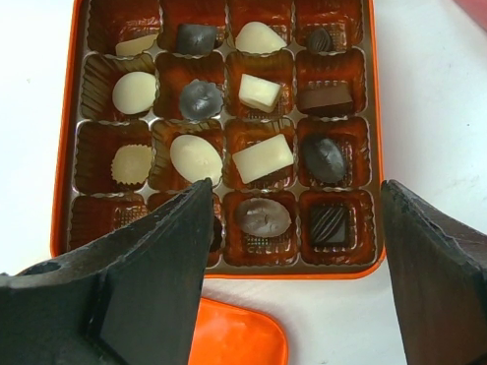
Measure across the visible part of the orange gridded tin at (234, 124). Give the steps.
Real size ~ 18.2 cm
Endpoints: (62, 124), (379, 124)
Apparent size = 379 - 62 = 317 px
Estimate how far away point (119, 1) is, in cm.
27.4
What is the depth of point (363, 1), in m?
0.262
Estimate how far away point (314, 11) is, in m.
0.296
